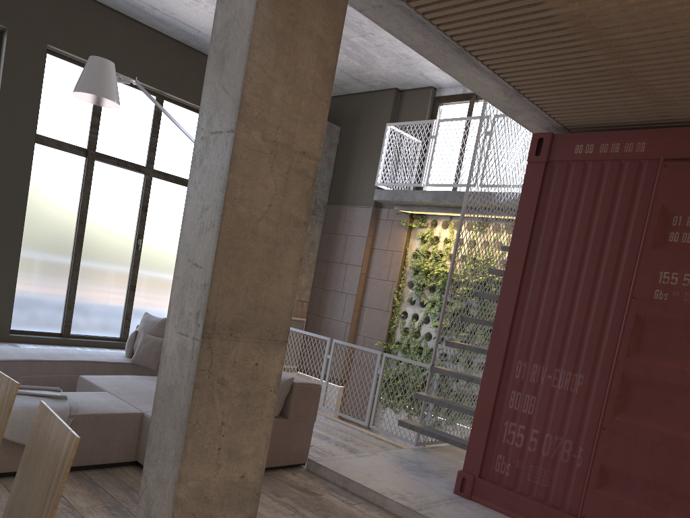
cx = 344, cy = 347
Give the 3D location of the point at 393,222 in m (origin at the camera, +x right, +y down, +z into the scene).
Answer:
(0.80, -2.10, 9.87)

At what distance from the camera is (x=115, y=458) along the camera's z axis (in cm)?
450

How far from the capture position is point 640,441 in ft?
13.6

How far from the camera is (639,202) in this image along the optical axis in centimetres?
427

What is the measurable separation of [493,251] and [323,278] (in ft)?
10.9

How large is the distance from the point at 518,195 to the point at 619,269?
10.9 ft

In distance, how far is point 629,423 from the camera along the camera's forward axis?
420 centimetres

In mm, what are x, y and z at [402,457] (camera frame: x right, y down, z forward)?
(586, 1112, 6007)

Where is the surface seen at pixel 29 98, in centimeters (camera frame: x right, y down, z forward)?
(-441, -348, 826)

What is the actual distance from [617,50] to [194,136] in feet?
27.6

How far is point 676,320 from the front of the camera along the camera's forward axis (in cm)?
403

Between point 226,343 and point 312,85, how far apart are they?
133 cm

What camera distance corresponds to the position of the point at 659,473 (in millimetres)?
4047

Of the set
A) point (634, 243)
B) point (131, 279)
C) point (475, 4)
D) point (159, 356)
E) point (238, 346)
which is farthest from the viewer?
point (131, 279)

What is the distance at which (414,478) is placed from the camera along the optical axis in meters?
5.36

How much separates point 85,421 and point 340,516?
1990 mm

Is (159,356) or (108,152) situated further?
(108,152)

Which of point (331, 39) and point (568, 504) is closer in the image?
point (331, 39)

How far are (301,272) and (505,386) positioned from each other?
6.41 metres

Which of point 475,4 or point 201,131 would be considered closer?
point 201,131

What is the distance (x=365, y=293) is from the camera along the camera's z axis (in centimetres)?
1021

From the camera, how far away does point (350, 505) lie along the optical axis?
469 centimetres

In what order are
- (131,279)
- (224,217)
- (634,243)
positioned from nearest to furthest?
(224,217), (634,243), (131,279)
